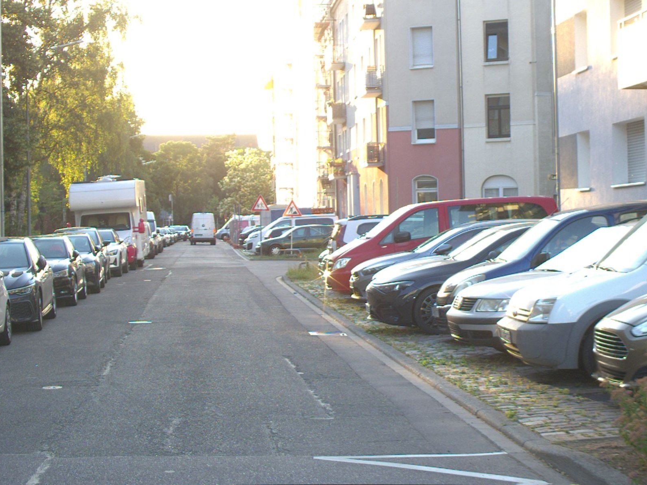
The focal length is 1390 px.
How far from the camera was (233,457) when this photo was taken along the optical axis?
9829 mm

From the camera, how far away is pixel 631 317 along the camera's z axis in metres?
10.9

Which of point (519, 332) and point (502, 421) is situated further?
point (519, 332)

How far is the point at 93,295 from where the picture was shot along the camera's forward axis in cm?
2765

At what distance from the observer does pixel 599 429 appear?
10.5 m

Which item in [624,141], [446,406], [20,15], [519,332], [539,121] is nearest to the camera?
[446,406]

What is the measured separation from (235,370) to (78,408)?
342 cm

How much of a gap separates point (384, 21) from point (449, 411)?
56408 millimetres

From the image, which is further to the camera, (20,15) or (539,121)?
(539,121)

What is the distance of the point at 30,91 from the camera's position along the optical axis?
54.7 metres

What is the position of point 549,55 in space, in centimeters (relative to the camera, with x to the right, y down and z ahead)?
(1033, -849, 6312)

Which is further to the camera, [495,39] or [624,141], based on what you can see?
[495,39]

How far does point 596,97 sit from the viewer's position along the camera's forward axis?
106 feet

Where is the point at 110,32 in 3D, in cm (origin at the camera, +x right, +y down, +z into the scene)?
(-909, -892, 5920)

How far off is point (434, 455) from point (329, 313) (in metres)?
15.2

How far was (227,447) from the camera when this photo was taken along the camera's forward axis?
33.1ft

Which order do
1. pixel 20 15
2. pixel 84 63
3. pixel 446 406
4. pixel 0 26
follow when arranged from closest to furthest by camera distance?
pixel 446 406, pixel 0 26, pixel 20 15, pixel 84 63

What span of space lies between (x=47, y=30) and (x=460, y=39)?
2005 centimetres

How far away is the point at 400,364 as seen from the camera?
16030mm

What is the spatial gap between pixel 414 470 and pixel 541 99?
55.6m

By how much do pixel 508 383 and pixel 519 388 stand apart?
0.36 metres

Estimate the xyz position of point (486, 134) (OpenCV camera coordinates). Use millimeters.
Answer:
(7583, -4985, 64519)

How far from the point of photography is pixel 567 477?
8.94m
